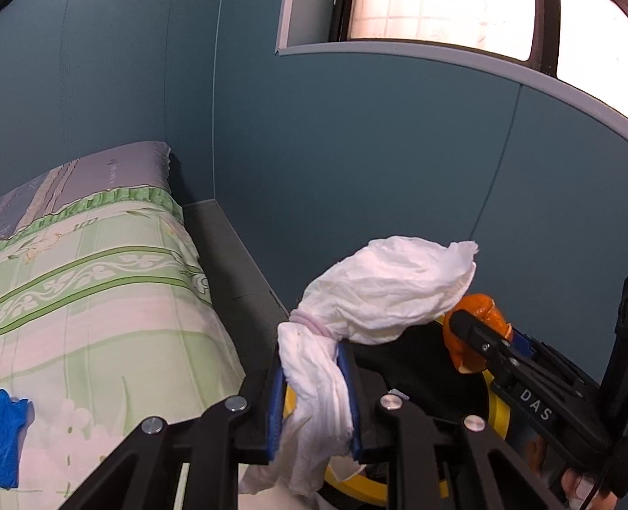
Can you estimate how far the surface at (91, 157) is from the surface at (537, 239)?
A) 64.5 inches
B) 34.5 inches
A

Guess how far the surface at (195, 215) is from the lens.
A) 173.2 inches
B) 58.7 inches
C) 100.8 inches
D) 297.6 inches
B

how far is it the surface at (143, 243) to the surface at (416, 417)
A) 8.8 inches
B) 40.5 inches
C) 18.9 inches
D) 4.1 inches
C

